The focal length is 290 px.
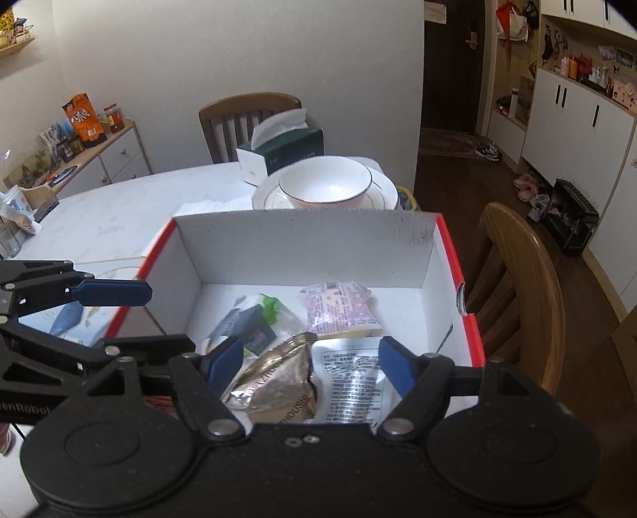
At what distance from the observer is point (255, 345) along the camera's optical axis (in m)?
0.260

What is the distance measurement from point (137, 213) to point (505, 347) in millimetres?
717

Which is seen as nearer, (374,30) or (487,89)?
(374,30)

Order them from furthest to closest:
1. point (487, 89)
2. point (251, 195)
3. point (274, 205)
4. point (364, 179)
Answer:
point (487, 89) > point (251, 195) > point (274, 205) > point (364, 179)

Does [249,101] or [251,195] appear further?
[249,101]

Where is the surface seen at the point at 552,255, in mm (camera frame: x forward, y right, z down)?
(1342, 1433, -102)

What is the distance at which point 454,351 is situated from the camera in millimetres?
201

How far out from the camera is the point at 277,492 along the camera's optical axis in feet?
0.127

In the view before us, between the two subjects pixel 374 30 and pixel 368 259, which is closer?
pixel 368 259

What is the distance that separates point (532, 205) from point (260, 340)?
213.5cm

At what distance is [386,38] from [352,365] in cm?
117.5

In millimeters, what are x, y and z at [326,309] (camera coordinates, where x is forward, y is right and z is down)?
(262, 13, 32)

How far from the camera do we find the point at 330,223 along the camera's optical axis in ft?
0.930

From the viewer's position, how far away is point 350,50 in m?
0.896

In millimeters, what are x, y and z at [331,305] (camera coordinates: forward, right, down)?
(265, 17, 30)

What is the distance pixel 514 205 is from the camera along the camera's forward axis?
66.28 inches

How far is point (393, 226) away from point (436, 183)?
1.879m

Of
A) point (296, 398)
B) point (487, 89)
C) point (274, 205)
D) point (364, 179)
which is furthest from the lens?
point (487, 89)

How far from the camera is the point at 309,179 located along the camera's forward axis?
0.389 m

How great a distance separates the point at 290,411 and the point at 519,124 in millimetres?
2678

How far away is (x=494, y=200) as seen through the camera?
172.6cm

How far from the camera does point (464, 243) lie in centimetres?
144.5

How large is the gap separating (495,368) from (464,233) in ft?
5.423
